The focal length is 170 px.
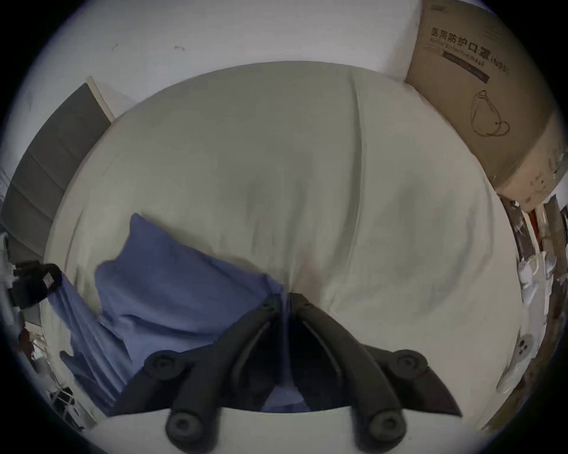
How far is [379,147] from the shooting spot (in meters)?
0.176

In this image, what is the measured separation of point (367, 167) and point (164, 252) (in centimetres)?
22.3

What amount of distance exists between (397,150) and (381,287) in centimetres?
17.8

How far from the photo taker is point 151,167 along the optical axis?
0.621 ft

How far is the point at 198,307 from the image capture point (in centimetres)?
11.4

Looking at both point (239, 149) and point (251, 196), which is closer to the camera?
point (251, 196)

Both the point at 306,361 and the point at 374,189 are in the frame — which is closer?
the point at 306,361

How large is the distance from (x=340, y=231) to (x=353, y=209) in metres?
0.026

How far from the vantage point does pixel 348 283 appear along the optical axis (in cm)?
11.7

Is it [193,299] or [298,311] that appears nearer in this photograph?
[298,311]

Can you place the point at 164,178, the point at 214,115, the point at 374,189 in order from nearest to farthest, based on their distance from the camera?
the point at 374,189 < the point at 164,178 < the point at 214,115

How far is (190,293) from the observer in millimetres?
117

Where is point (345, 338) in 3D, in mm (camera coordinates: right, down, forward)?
(27, 48, 60)

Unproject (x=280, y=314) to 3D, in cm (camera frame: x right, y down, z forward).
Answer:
(-0.2, 4.9, 8.6)

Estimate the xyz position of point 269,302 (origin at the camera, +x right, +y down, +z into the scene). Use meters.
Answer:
(-0.009, 0.046, 0.096)

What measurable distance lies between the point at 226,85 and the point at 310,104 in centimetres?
25.7

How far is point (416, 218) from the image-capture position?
0.134 meters

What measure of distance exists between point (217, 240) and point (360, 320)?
0.132 m

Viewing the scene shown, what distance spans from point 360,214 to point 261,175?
102 mm

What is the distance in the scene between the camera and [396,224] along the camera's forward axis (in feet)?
0.439

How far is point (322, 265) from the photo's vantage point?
0.407ft

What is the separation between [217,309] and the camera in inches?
4.47

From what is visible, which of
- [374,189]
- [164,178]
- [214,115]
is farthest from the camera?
[214,115]
